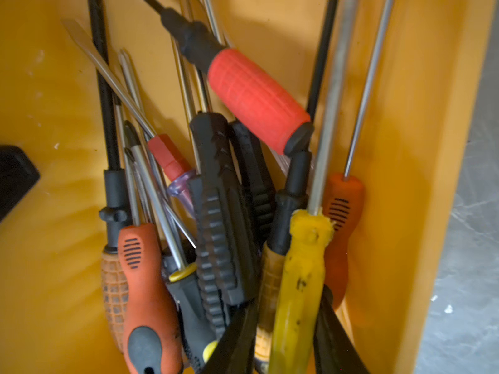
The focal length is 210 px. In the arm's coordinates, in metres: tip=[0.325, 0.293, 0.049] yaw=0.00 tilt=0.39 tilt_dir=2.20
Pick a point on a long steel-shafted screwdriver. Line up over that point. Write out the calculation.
Long steel-shafted screwdriver: pixel (299, 275)
Where the gripper would land: (279, 307)
Gap right in the picture ≈ 0.012 m
Gap up in the picture ≈ 0.025 m
Picture right, in the arm's axes = (cos(yaw), sin(yaw)) = (cos(0.00), sin(0.00)) = (1.000, 0.000)
Picture up, in the arm's axes = (-sin(yaw), cos(yaw)) = (0.000, 1.000)
Move = gap right × picture right + gap up × picture up = 0.012 × (1.000, 0.000) + 0.025 × (0.000, 1.000) = (0.012, 0.025) m
New position = tip + move = (0.325, 0.293) + (0.012, 0.025) = (0.337, 0.318) m
Distance to move = √(0.012² + 0.025²) = 0.028 m
Already lined up (within 0.02 m)? 0.028 ≥ 0.02, so no
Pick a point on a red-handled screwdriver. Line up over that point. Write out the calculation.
Red-handled screwdriver: pixel (257, 97)
Where the gripper would land: (279, 307)
Gap right in the picture ≈ -0.007 m
Gap up in the picture ≈ 0.084 m
Picture right, in the arm's axes = (cos(yaw), sin(yaw)) = (cos(0.00), sin(0.00)) = (1.000, 0.000)
Picture up, in the arm's axes = (-sin(yaw), cos(yaw)) = (0.000, 1.000)
Move = gap right × picture right + gap up × picture up = -0.007 × (1.000, 0.000) + 0.084 × (0.000, 1.000) = (-0.007, 0.084) m
New position = tip + move = (0.325, 0.293) + (-0.007, 0.084) = (0.318, 0.377) m
Distance to move = √((-0.007)² + 0.084²) = 0.084 m
Already lined up (within 0.02 m)? 0.084 ≥ 0.02, so no
